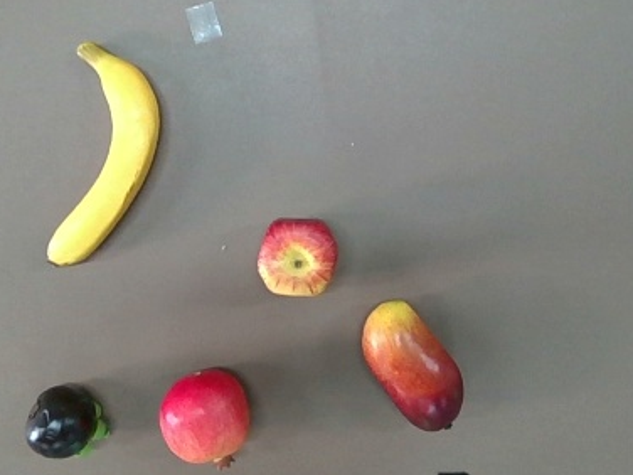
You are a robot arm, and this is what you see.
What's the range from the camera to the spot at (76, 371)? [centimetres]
Roughly 59.5 cm.
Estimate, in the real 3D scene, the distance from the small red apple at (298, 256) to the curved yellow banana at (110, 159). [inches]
~6.9 in
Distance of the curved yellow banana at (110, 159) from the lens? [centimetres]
About 52.9 cm.
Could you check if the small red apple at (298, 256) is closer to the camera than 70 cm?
Yes
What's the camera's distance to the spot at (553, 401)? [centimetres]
The spot at (553, 401) sits about 60.3 cm away.
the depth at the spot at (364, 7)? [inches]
That's 21.3 in.
